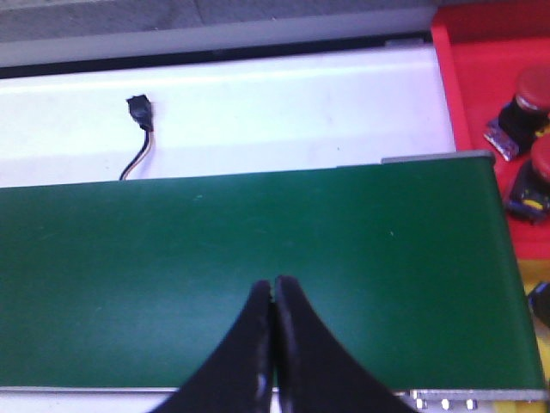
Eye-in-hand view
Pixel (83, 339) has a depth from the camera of 28.1 cm.
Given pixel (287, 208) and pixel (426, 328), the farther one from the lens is pixel (287, 208).
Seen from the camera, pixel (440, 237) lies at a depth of 28.1 cm.
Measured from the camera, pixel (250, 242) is 29.6 cm away.
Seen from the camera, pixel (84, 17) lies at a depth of 40.0 cm.
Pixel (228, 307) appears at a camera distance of 27.9 cm.
